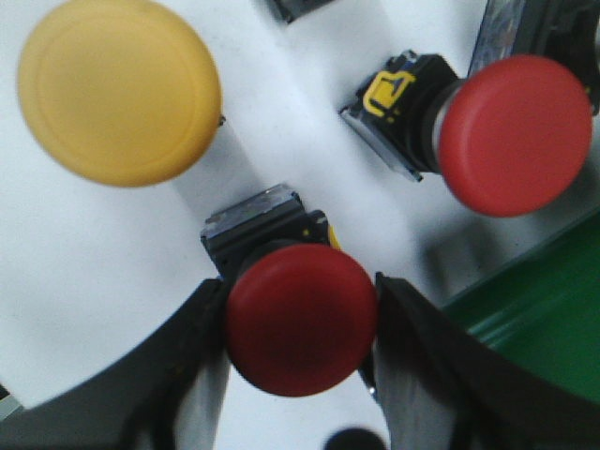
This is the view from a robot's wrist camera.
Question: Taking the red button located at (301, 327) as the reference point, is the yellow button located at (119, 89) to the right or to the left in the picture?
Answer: Left.

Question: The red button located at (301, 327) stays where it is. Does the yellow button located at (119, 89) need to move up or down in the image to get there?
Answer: Down.

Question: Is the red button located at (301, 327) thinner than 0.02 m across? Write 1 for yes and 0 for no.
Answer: 0

